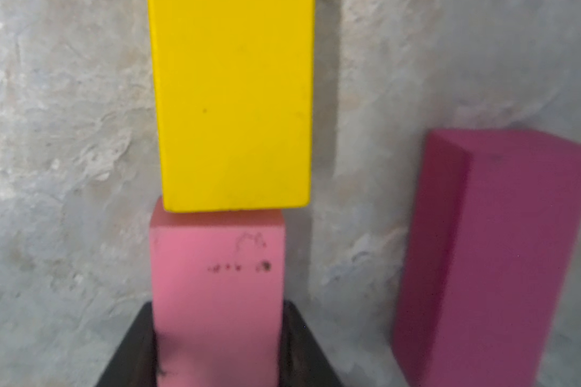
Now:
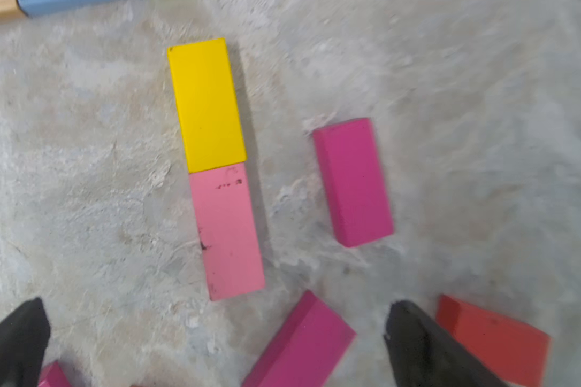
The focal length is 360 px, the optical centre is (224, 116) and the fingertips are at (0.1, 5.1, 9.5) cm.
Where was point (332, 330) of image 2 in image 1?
out of view
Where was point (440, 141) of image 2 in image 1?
out of view
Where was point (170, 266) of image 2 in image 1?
[106, 324]
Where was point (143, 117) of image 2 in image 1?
[79, 20]
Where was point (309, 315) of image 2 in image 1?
out of view
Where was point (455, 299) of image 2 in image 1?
out of view
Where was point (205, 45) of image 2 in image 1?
out of view
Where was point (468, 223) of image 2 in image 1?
out of view
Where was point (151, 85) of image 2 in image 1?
out of view
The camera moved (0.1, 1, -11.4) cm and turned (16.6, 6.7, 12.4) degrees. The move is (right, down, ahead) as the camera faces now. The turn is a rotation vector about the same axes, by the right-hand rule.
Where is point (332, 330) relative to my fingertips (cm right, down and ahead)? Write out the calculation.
In image 1: out of view, so can't triangulate
Estimated depth ≈ 18.1 cm
Right of the camera ≈ 5.5 cm
Down from the camera ≈ 10.0 cm
From the fingertips = (right, down, depth) − fingertips = (5.5, 10.0, 18.1) − (0.1, 5.1, 9.5) = (5.4, 4.9, 8.6) cm
Between the fingers? no
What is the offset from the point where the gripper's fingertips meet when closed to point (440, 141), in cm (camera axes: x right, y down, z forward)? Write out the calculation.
In image 1: out of view, so can't triangulate
Estimated depth ≈ 21.7 cm
Right of the camera = (x − centre x) × depth ÷ focal length = (440 − 224) × 21.7 ÷ 360 = 13.0 cm
Down from the camera = (y − centre y) × depth ÷ focal length = (141 − 116) × 21.7 ÷ 360 = 1.5 cm
From the fingertips = (right, down, depth) − fingertips = (13.0, 1.5, 21.7) − (0.1, 5.1, 9.5) = (12.9, -3.6, 12.2) cm
Between the fingers? no
